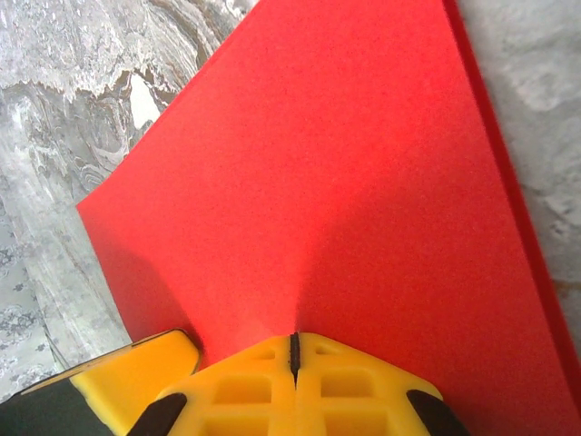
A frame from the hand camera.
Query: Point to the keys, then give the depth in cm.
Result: Not visible.
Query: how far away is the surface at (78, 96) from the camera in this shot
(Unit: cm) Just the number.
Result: 16.3
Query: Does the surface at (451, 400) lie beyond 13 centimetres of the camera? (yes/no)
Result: No.
